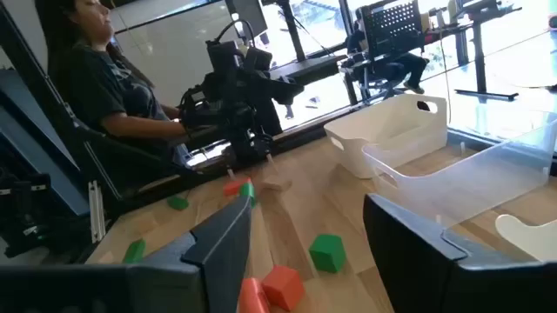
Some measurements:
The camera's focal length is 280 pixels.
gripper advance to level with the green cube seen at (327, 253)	16.2 centimetres
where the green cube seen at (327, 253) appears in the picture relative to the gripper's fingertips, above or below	below
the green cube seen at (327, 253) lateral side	right
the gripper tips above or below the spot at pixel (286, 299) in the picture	above
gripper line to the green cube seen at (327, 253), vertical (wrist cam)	down 15.6 centimetres
